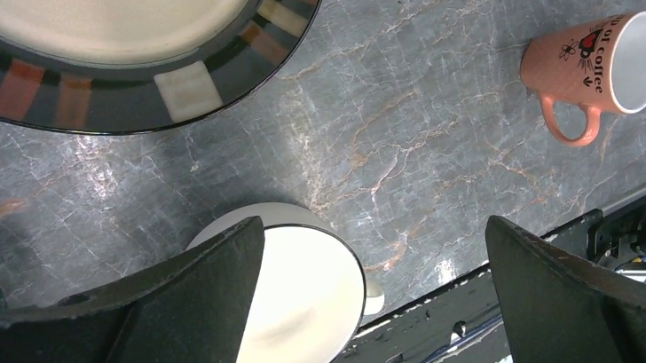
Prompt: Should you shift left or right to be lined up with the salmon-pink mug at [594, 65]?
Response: right

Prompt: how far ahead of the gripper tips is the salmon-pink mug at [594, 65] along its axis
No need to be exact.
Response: 14 centimeters

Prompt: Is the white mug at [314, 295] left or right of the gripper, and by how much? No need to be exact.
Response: 4 centimeters left

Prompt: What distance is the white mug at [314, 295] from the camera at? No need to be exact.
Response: 24 centimeters

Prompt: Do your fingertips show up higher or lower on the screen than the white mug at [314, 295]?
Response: higher

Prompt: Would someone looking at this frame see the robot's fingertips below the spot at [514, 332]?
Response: no

